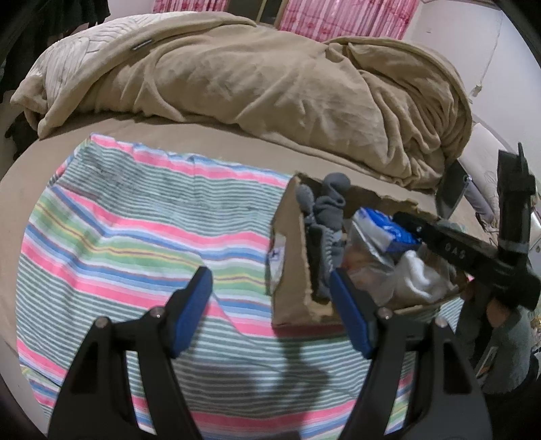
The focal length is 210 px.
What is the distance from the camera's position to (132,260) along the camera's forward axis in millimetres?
156

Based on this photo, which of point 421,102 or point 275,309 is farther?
point 421,102

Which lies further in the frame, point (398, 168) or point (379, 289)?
point (398, 168)

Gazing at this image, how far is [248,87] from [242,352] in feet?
1.23

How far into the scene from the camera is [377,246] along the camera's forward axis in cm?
15.2

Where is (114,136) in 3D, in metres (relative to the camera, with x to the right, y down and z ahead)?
(-0.276, -0.146, 0.272)

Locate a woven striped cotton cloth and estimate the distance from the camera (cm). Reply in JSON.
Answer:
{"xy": [142, 237], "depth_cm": 17.7}

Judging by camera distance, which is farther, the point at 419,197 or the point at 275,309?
the point at 419,197

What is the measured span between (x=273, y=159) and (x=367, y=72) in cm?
37.0

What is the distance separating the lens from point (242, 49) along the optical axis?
12.56 inches

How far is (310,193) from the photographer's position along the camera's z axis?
15.4 cm

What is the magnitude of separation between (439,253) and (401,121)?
40.8 centimetres

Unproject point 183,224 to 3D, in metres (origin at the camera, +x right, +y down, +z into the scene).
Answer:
(-0.091, 0.006, 0.207)

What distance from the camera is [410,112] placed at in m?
0.37

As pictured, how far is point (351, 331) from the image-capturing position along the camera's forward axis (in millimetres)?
79

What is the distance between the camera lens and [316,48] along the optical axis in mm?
454

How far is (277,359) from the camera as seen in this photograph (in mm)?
134

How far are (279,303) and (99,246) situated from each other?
0.18 meters
